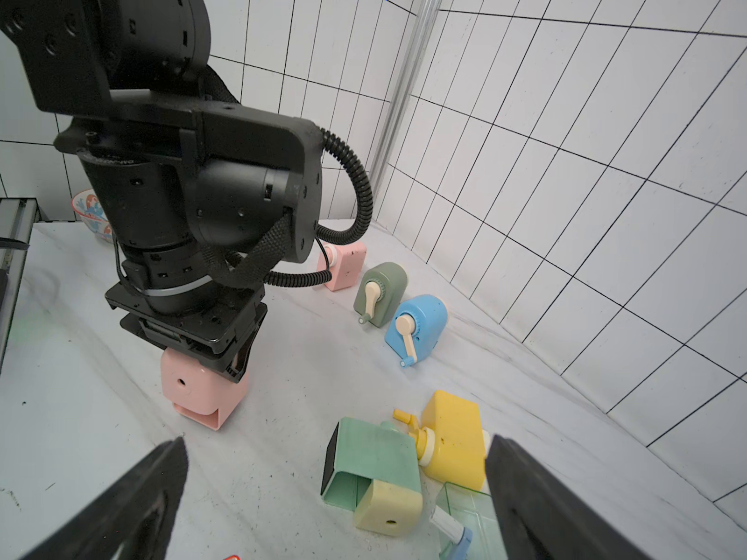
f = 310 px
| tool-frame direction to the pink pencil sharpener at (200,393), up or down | down |
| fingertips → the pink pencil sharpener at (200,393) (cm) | 20 |
